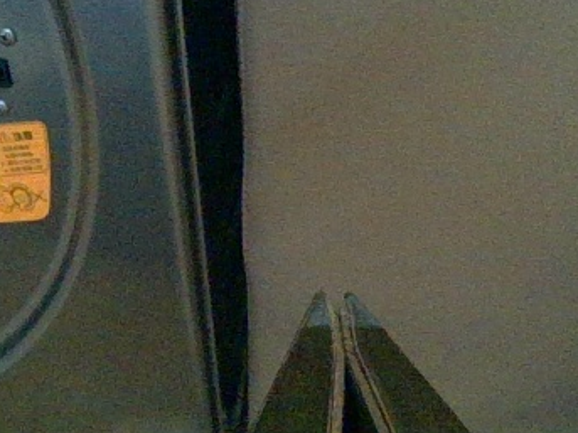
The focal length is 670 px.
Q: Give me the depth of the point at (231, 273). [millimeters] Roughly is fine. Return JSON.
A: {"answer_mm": 415}
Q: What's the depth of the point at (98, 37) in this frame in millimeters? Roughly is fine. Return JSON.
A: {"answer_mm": 292}
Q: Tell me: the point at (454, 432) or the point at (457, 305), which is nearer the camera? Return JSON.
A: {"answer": "point at (454, 432)"}
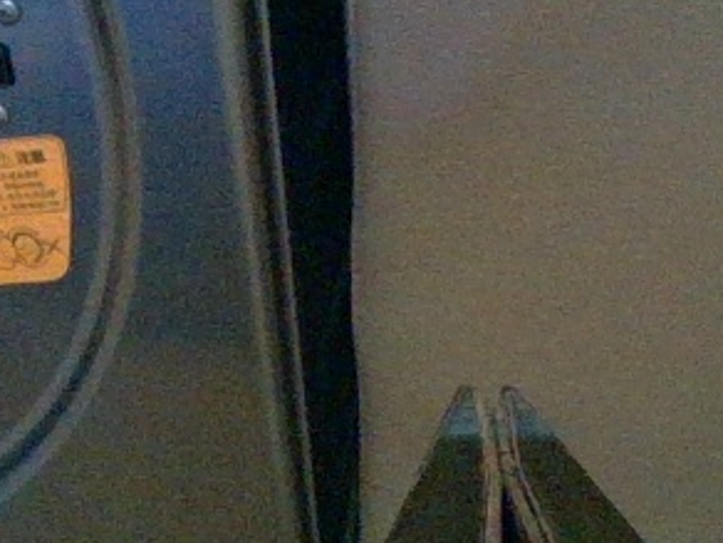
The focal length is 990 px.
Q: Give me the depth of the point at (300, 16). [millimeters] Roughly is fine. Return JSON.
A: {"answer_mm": 327}
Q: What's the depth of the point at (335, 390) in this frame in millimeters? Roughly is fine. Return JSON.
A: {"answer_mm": 428}
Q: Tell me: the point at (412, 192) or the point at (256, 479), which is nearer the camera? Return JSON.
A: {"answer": "point at (412, 192)"}
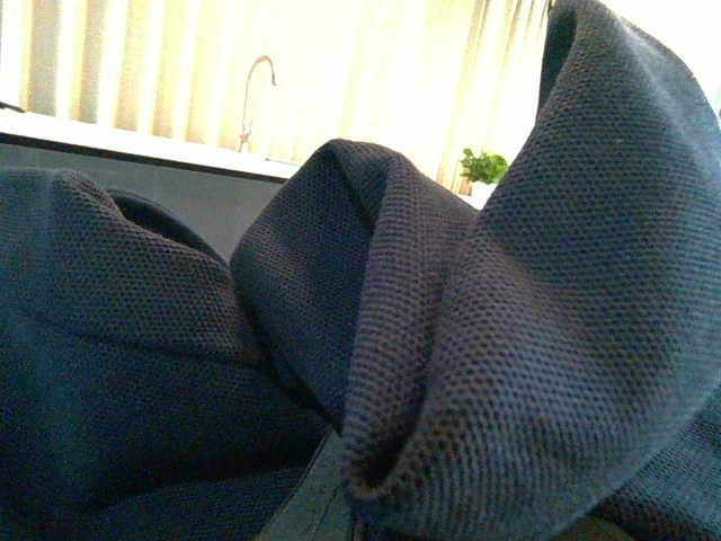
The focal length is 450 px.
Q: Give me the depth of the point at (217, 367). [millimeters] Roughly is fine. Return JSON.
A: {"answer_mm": 76}
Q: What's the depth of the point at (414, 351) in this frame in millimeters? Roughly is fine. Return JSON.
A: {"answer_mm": 62}
